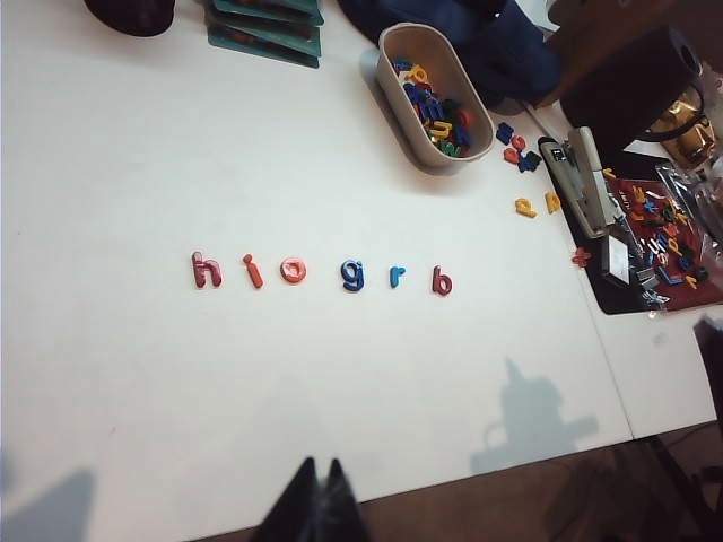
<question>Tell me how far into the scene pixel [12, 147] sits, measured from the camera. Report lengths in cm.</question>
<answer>41.7 centimetres</answer>
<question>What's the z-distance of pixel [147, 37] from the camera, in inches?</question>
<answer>20.5 inches</answer>
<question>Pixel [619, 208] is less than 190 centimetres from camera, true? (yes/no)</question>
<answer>yes</answer>
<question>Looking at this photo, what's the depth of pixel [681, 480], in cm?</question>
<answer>165.4 centimetres</answer>
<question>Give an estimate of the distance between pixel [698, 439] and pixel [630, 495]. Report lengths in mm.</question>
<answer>393 millimetres</answer>
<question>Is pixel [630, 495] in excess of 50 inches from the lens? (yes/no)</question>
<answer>yes</answer>
